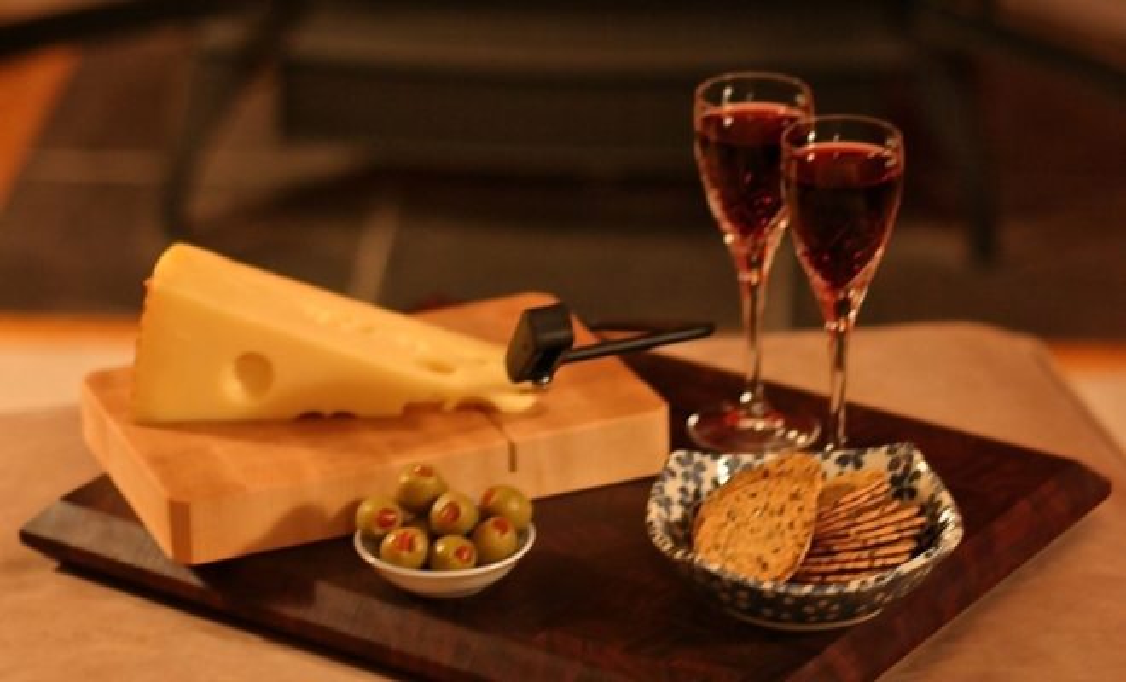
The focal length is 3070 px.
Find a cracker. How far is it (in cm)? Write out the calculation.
Position in the image: (761, 520)
Opposite edges: (708, 561), (819, 471)
Span in the image = sqrt((819 - 708)^2 + (561 - 471)^2) = 143 px
True span ≈ 6.0 cm
Depth = focal length * true span / span in the image = 3070 * 6.0 / 143 = 128.8 cm
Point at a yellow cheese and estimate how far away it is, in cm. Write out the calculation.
Position in the image: (296, 350)
Opposite edges: (142, 329), (531, 391)
Span in the image = sqrt((531 - 142)^2 + (391 - 329)^2) = 394 px
True span ≈ 17.9 cm
Depth = focal length * true span / span in the image = 3070 * 17.9 / 394 = 139.5 cm
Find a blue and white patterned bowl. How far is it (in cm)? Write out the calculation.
Position in the image: (802, 597)
Opposite edges: (649, 536), (959, 539)
Span in the image = sqrt((959 - 649)^2 + (539 - 536)^2) = 310 px
True span ≈ 13.1 cm
Depth = focal length * true span / span in the image = 3070 * 13.1 / 310 = 129.7 cm
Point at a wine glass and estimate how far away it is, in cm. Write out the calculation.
Position in the image: (749, 236)
Opposite edges: (746, 72), (749, 450)
Span in the image = sqrt((749 - 746)^2 + (450 - 72)^2) = 378 px
True span ≈ 18.0 cm
Depth = focal length * true span / span in the image = 3070 * 18.0 / 378 = 146.2 cm
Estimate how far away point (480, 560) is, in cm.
129.8
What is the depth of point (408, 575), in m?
1.284
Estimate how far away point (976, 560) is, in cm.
134.9
